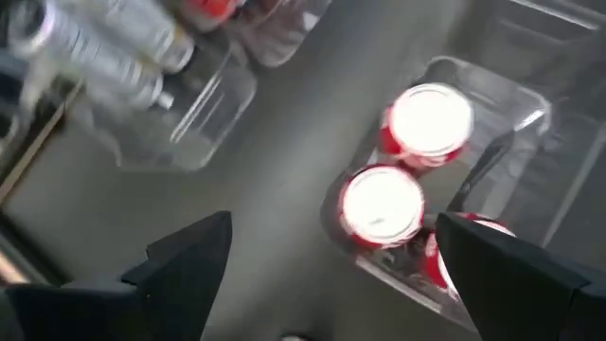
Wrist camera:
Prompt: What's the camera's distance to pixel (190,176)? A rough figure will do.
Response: Roughly 0.39 m from the viewpoint.

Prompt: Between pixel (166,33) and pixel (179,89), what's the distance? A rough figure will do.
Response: About 0.08 m apart.

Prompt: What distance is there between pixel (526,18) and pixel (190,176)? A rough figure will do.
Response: approx 0.39 m

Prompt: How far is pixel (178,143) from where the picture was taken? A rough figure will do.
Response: Maybe 0.40 m.

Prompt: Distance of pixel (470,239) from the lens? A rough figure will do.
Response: 0.09 m from the camera.

